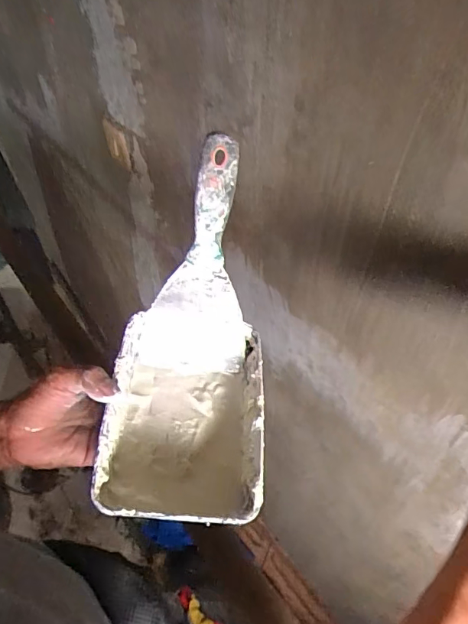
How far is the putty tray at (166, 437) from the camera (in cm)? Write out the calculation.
Opposite edges: (245, 324), (245, 525)
Actual size: about 16.2 cm
Size in pixels = 525 - 324 = 201 px
Focal length: about 450 px
Distance = focal length * actual size / size in pixels = 450 * 16.2 / 201 = 36.3 cm
